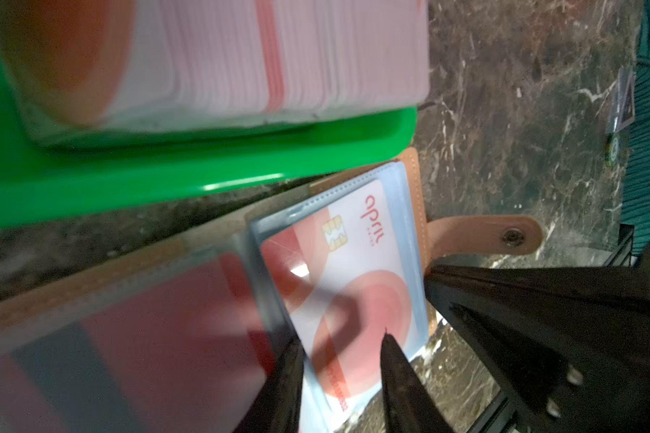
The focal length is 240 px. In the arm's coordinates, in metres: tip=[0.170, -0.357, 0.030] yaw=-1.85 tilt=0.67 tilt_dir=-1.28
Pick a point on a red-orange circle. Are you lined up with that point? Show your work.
Red-orange circle: at (349, 286)
Where the gripper would land, going straight down: (334, 342)
Gap right in the image ≈ 0.006 m
Gap up in the image ≈ 0.022 m
Image right, in the arm's axes = (cos(yaw), sin(yaw)) = (cos(-1.85), sin(-1.85)) = (-0.276, -0.961)
Image up, in the arm's axes = (-sin(yaw), cos(yaw)) = (0.961, -0.276)
Move = gap right × image right + gap up × image up = 0.006 × (-0.276, -0.961) + 0.022 × (0.961, -0.276) = (0.019, -0.012) m
Goal = tip + move = (0.170, -0.357) + (0.019, -0.012) = (0.189, -0.369) m
Distance to move = √(0.019² + (-0.012)²) = 0.022 m
Lined up (within 0.02 m)? 0.022 ≥ 0.02, so no
